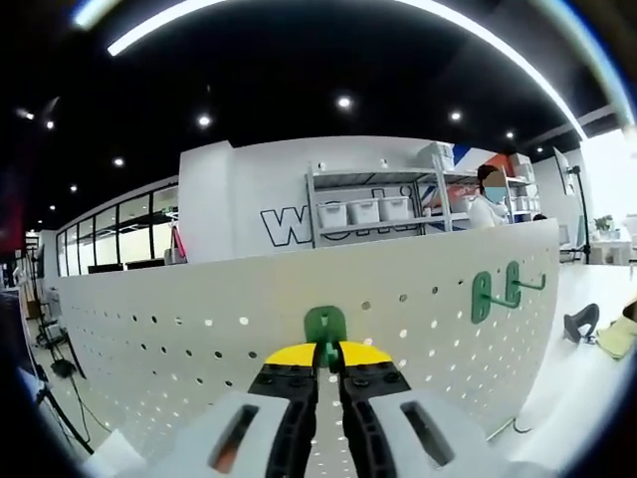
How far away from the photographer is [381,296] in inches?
4.93

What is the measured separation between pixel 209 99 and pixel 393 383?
294.4cm

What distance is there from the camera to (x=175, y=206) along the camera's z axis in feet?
9.230

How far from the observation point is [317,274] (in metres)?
0.122

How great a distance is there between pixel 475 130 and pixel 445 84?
1388mm

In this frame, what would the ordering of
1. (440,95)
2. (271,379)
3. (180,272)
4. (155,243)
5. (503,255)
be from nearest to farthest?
(271,379)
(180,272)
(503,255)
(440,95)
(155,243)

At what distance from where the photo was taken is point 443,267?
12.9cm

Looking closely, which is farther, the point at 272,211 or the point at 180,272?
the point at 272,211

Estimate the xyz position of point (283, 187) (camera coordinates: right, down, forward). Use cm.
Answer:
(-50.2, -69.9, 252.4)

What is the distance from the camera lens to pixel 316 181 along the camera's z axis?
84.13 inches

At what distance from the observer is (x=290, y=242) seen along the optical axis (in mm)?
2521

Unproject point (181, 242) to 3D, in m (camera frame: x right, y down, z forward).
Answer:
(-1.698, -0.019, 2.110)

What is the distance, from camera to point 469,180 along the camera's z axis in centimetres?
243.7

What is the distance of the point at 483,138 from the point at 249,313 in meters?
4.514

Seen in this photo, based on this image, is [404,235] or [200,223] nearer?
[200,223]

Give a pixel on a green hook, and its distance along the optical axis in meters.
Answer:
(324,327), 0.120 meters

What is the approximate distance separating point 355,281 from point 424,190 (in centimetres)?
300.8

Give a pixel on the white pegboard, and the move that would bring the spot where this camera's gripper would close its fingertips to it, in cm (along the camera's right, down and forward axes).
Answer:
(179, 349), offset (-10.3, 2.6, -1.1)

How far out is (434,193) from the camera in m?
2.650
